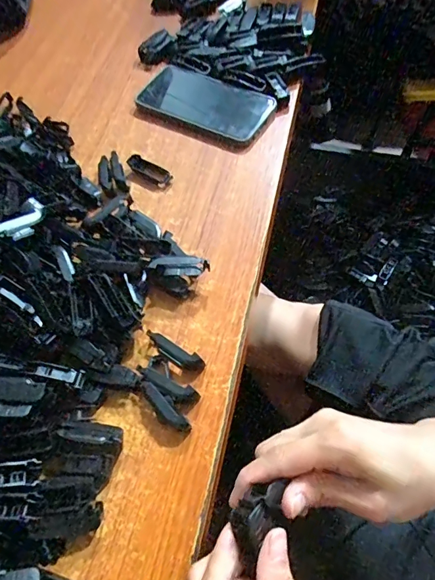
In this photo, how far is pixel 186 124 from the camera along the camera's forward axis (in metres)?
0.487

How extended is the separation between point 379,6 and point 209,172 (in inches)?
16.98

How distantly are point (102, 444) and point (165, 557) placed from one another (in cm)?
8.8

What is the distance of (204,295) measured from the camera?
38.1 centimetres

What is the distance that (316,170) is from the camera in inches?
33.37

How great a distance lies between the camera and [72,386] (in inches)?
12.61

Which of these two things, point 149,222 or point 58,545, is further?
point 149,222

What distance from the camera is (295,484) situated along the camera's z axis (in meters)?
0.235

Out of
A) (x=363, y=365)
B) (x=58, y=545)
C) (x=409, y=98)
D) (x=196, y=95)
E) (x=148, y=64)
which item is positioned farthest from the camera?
(x=409, y=98)

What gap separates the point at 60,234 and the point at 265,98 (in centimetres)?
27.8

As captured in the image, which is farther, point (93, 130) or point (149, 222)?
point (93, 130)

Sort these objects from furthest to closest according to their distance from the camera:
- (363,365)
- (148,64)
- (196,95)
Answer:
(148,64), (196,95), (363,365)

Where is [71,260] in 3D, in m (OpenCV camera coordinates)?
(-0.132, -0.027, 0.374)

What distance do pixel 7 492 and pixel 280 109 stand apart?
45.1 cm

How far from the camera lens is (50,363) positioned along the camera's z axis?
324mm

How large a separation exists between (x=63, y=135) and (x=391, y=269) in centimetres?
59.3

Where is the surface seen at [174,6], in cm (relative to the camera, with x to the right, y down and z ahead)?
(-6.3, -41.8, 61.1)

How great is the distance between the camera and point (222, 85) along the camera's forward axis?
504mm

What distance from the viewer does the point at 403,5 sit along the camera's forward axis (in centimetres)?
60.9

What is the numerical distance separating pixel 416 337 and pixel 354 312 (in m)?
0.067

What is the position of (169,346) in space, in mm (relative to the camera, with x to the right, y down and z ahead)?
(-40, 47, 343)

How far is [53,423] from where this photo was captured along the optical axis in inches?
12.39
